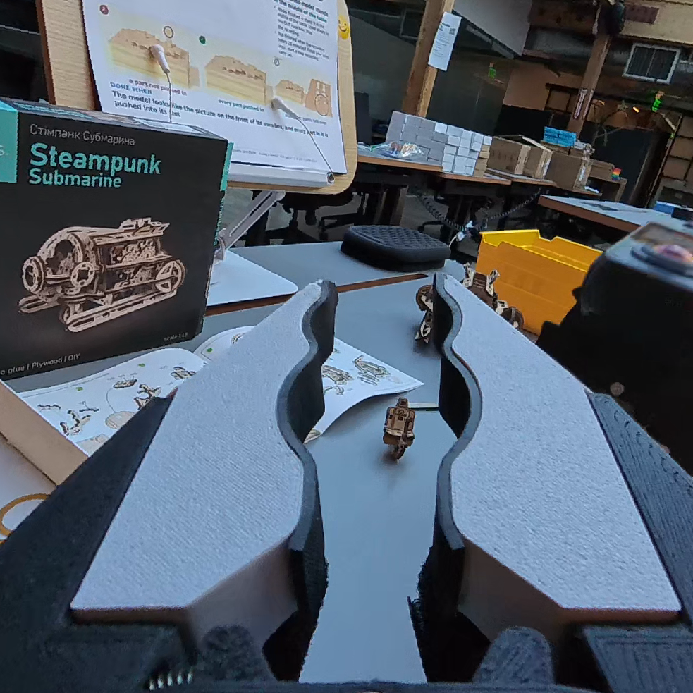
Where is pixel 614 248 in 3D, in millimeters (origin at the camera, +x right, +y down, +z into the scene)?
(96, -35, 193)

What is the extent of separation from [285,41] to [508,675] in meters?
0.613

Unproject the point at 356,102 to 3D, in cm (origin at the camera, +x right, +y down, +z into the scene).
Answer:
(10.4, -184.2, 424.0)

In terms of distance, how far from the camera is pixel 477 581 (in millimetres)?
69

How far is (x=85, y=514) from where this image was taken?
7.8cm

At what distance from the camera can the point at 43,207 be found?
0.353 meters

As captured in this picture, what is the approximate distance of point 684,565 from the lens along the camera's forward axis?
6.5 cm

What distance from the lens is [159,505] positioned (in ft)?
0.258

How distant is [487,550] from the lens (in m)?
0.069

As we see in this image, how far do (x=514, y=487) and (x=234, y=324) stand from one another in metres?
0.493

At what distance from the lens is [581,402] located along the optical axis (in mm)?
90

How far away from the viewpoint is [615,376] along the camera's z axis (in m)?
0.256

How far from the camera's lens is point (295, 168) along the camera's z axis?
1.855ft

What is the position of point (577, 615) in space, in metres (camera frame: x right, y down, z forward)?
(0.026, 0.030, 0.062)

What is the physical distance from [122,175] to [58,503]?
0.346 metres
